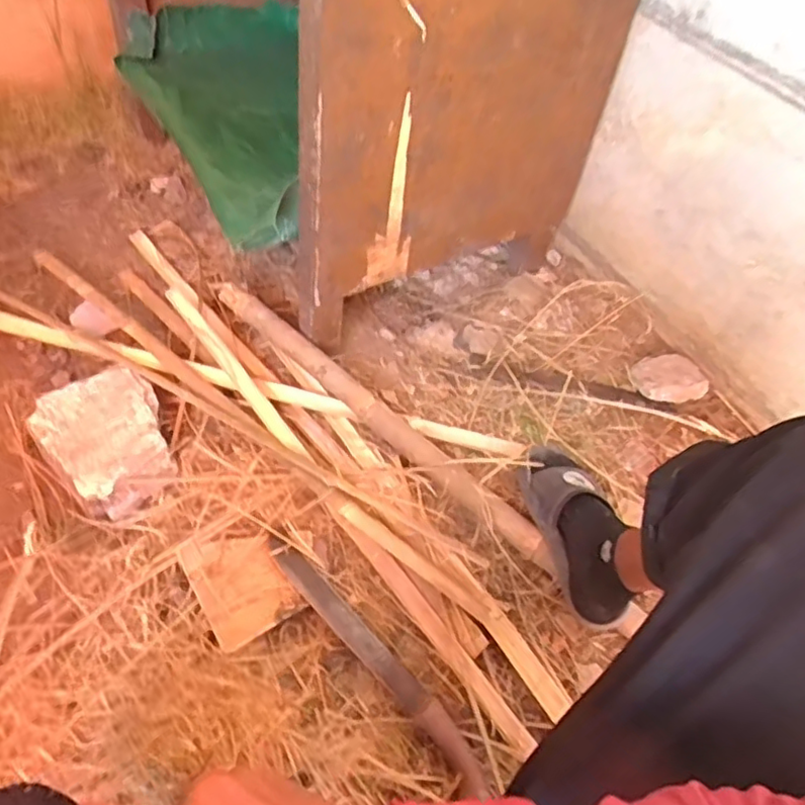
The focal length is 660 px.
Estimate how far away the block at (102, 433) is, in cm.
92.2
